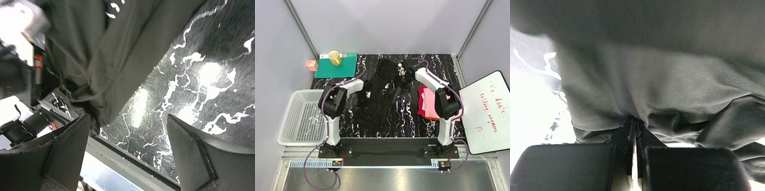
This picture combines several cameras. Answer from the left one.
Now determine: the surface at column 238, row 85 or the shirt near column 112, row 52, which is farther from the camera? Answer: the shirt near column 112, row 52
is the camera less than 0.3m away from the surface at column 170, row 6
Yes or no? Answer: yes
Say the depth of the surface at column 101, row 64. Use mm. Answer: ~236mm
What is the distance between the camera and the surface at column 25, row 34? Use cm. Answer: ~18.8cm
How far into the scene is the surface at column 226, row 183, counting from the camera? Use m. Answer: ~0.062m
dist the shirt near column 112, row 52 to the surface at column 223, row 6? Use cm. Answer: ~13.4cm
